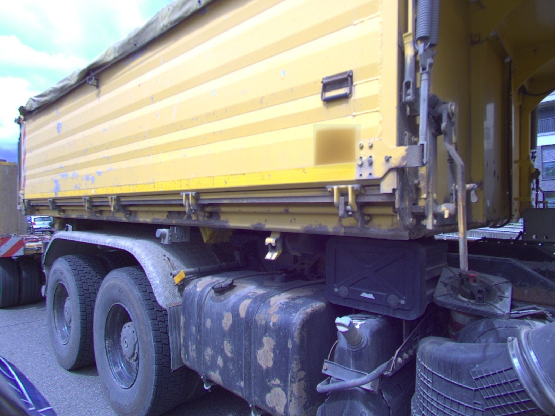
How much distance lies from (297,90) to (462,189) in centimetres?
75

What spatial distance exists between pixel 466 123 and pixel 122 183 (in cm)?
208

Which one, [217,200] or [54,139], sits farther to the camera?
[54,139]

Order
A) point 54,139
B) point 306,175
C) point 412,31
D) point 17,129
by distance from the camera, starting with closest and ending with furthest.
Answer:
1. point 412,31
2. point 306,175
3. point 54,139
4. point 17,129

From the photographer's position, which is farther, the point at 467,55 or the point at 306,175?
the point at 306,175

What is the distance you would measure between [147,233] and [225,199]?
58.8 inches

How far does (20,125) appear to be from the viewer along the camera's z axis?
13.7 feet

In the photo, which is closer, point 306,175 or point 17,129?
point 306,175

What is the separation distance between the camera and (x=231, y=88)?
1.51 metres

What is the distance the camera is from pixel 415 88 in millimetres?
1037

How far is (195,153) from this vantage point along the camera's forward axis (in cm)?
198

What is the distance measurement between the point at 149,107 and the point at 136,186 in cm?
51

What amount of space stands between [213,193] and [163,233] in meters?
1.36

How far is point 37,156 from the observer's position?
370 cm

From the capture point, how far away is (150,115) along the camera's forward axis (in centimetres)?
180

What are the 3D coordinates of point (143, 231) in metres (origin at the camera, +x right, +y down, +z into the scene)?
(-1.15, 0.19, 3.00)

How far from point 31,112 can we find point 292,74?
3755 mm

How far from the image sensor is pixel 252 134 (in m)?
1.86

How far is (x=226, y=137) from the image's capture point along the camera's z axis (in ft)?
6.30

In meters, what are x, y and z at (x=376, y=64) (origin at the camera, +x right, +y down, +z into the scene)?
(0.33, -0.46, 1.12)

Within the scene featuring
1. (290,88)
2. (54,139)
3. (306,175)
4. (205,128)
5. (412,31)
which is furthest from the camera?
(54,139)

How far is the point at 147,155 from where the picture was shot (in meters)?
1.80

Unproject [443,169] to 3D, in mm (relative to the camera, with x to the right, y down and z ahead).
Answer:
(490, -112, 1000)
